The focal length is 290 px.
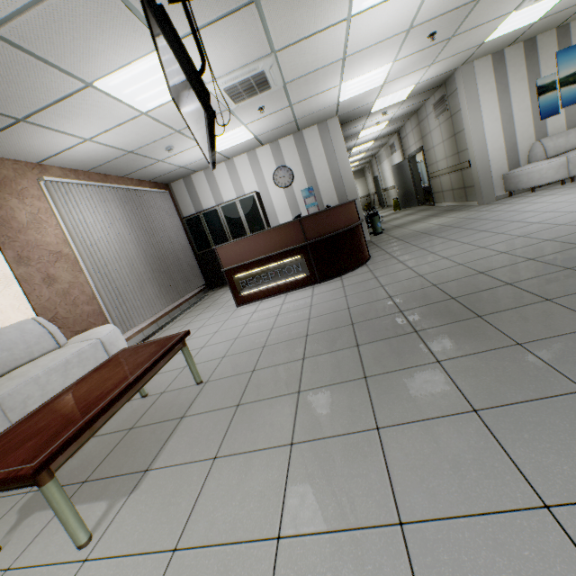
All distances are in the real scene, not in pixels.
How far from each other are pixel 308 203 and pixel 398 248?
3.19m

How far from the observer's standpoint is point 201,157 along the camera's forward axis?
6.98m

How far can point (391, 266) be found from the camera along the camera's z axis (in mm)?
4656

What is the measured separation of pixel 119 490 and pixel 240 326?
2.58m

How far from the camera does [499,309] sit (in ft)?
7.72

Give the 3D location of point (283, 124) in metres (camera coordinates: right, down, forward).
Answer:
(-0.11, -3.74, 6.60)

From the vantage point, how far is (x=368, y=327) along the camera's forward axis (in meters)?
2.82

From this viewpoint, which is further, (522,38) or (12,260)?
(522,38)

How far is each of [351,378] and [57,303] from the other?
4405 mm

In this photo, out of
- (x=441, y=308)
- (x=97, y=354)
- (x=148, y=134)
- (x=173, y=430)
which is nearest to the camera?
(x=173, y=430)

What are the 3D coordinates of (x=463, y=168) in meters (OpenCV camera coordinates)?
(4.82, -3.28, 7.93)

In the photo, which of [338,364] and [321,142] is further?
[321,142]

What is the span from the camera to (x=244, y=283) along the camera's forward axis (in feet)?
17.2

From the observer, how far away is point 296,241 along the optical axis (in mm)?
4957

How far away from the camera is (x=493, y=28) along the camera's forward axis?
5.29 metres

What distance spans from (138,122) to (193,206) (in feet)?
13.6

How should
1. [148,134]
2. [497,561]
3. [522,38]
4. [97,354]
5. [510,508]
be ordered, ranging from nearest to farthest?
[497,561]
[510,508]
[97,354]
[148,134]
[522,38]

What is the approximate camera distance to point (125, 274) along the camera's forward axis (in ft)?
18.1

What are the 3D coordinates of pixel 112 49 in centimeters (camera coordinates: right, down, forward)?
(-171, -232, 280)

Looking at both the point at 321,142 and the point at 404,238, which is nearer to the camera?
the point at 404,238

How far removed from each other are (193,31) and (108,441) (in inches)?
139

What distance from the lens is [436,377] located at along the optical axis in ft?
5.96

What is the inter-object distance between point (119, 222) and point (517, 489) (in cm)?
666
